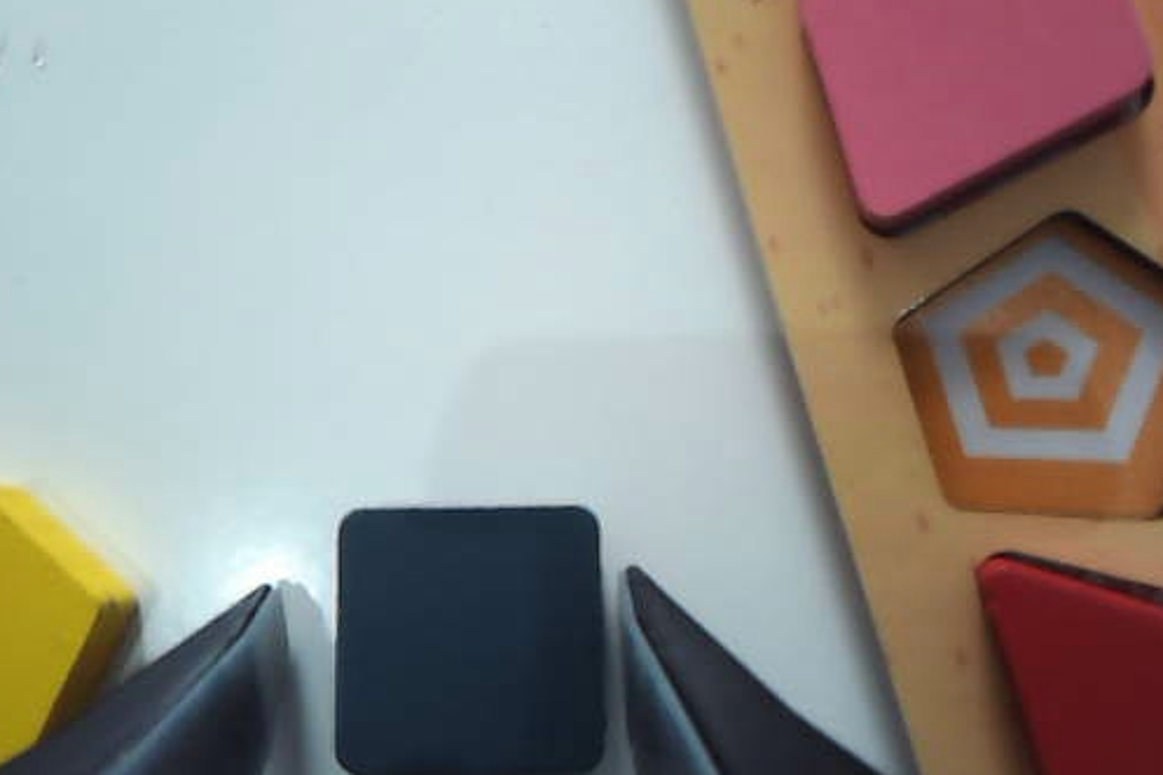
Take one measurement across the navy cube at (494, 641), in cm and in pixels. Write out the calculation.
Real size ≈ 3.1 cm
Endpoints: (339, 643), (603, 640)
Apparent size = √((603 − 339)² + (643 − 640)²) = 264 px
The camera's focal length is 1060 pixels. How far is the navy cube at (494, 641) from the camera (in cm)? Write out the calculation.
Depth = focal length × real size ÷ apparent size = 1060 × 3.1 ÷ 264 = 12.4 cm
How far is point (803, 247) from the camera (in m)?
0.131
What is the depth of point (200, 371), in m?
0.141
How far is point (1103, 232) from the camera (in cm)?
12.3
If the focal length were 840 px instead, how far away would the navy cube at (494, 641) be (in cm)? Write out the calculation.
Depth = focal length × real size ÷ apparent size = 840 × 3.1 ÷ 264 = 9.9 cm
